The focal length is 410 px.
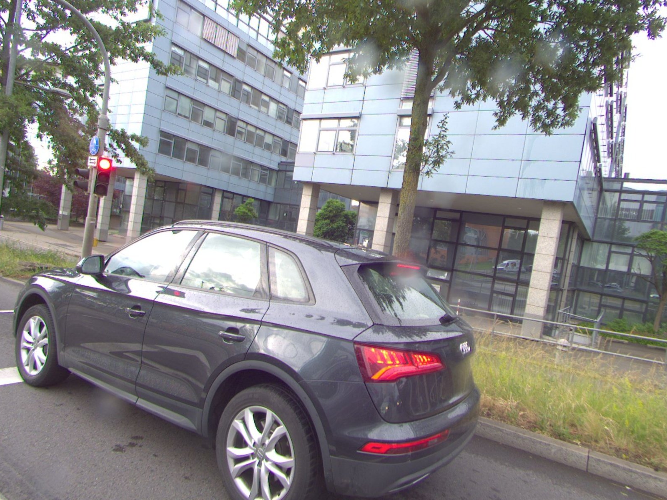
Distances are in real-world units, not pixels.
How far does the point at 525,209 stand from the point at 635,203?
13.1m

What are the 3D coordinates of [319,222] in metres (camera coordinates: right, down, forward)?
(-0.99, -1.92, 29.84)

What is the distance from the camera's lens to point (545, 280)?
16.0 meters

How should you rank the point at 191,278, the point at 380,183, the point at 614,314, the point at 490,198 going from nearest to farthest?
the point at 191,278, the point at 490,198, the point at 380,183, the point at 614,314

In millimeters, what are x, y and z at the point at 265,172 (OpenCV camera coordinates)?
(-7109, -7759, 43279)

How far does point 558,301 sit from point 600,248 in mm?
9674

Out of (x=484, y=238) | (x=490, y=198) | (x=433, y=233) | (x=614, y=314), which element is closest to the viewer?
(x=490, y=198)

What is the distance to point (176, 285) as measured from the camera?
2.92 meters

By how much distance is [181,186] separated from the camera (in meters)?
42.4

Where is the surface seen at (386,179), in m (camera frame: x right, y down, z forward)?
(2.53, -3.26, 19.75)

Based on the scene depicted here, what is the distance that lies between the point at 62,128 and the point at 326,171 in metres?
11.9

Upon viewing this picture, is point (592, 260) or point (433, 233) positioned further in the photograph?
point (592, 260)

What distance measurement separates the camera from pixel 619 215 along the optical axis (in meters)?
27.0

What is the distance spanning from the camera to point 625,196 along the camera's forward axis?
91.5 ft

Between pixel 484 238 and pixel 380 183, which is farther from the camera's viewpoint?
pixel 484 238

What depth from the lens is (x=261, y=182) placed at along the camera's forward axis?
50.4 meters

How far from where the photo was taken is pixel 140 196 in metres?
33.3

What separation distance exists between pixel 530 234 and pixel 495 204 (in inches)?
303

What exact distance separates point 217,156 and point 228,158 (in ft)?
4.31

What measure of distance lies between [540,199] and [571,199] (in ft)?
3.56

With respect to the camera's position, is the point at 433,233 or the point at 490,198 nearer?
the point at 490,198

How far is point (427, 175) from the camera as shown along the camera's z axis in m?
6.20

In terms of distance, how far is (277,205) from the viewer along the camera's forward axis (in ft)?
151
